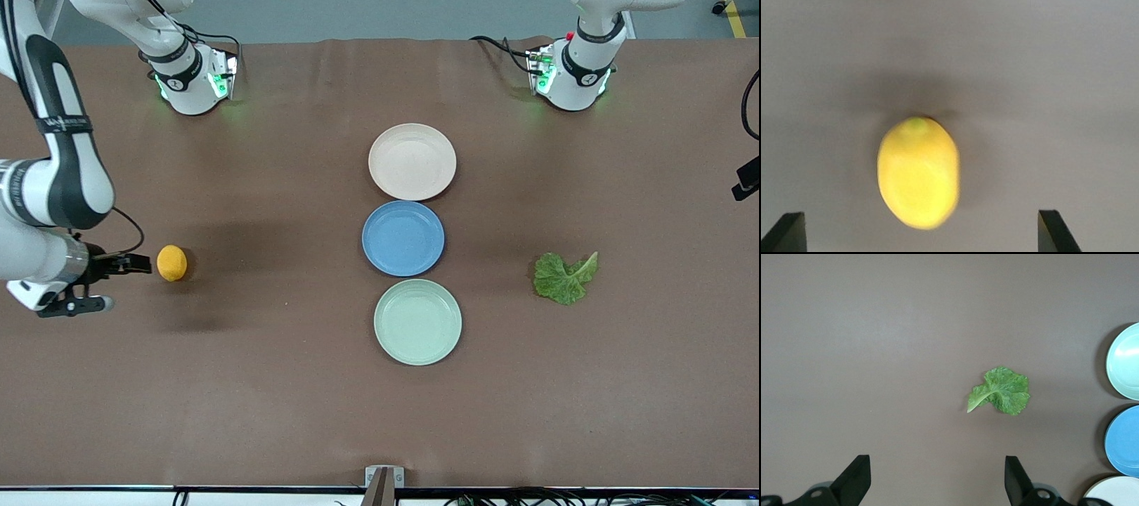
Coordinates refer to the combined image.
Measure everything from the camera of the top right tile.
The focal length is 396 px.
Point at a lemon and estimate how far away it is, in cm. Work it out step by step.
Position in the image: (918, 172)
Edge pixels: (918, 116), (918, 229)
Span in pixels = 229 - 116 = 113 px
True span ≈ 8.5 cm
Distance from the camera = focal length × true span / span in pixels = 396 × 8.5 / 113 = 29.8 cm
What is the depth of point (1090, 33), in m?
0.294
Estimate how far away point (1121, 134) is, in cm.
31.6
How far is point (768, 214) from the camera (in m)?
0.370
